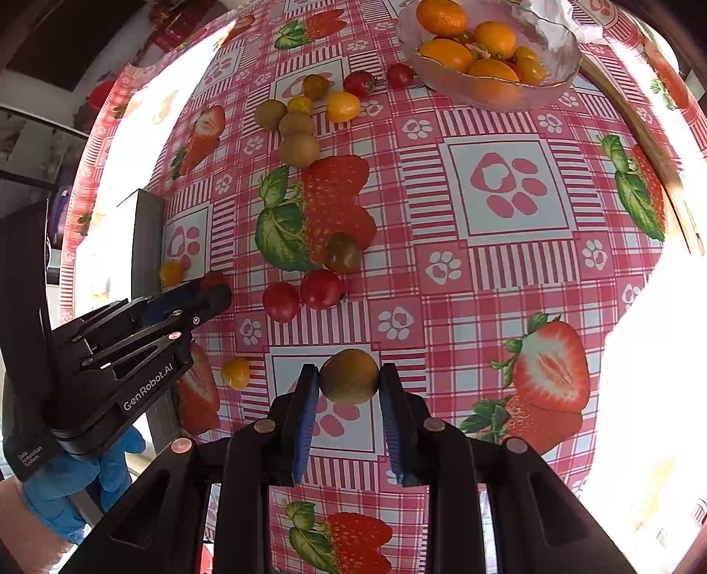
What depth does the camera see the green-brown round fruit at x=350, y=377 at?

109 mm, roughly.

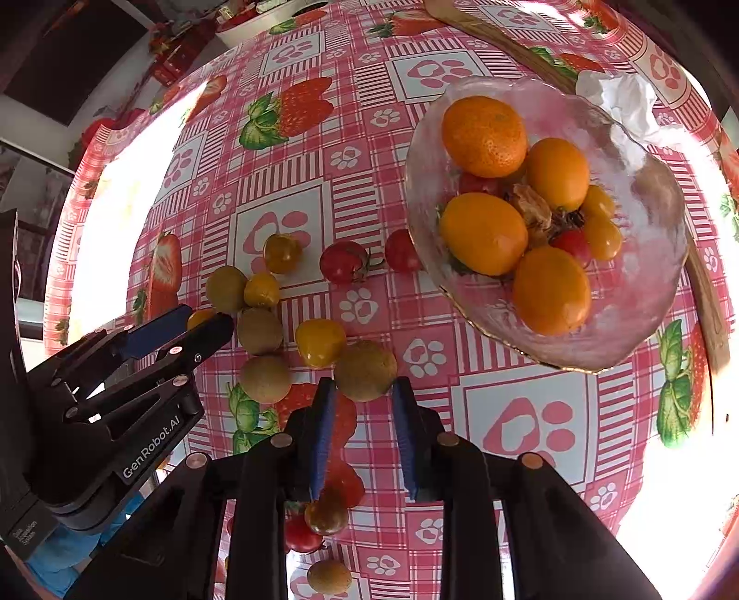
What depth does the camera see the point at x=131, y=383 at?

87 mm, roughly.

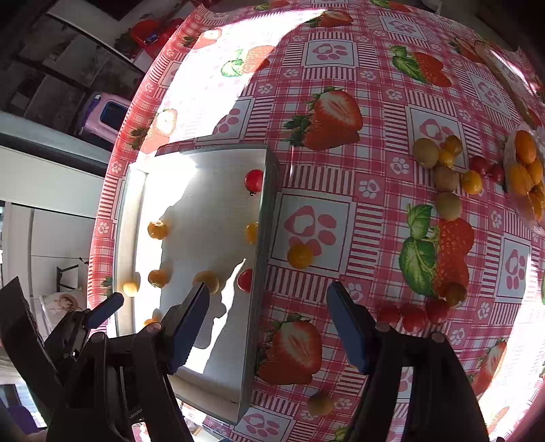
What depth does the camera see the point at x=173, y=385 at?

196 mm, roughly.

